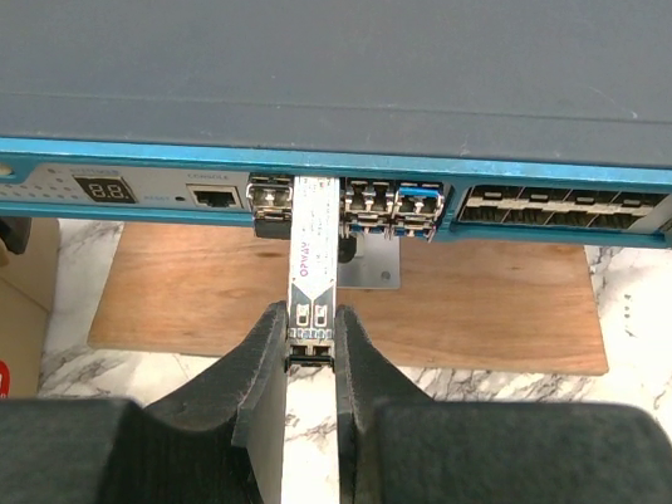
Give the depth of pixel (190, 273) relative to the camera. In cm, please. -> 45.3 cm
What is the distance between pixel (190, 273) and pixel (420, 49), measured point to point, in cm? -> 34.9 cm
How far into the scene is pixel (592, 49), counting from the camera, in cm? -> 15.5 cm
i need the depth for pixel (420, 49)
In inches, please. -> 6.1 in
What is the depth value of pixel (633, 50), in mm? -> 154 mm
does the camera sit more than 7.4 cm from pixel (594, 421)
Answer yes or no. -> no
